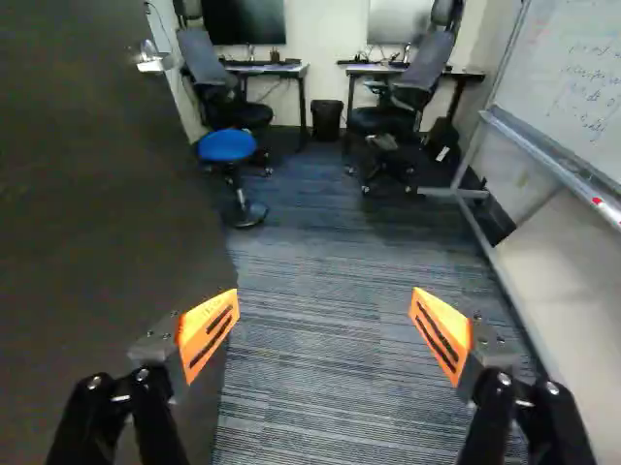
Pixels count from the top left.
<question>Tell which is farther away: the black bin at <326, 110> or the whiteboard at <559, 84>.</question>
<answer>Looks like the black bin.</answer>
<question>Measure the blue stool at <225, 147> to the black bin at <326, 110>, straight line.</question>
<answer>My estimate is 1.70 m.</answer>
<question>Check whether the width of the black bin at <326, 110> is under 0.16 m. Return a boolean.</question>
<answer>false</answer>
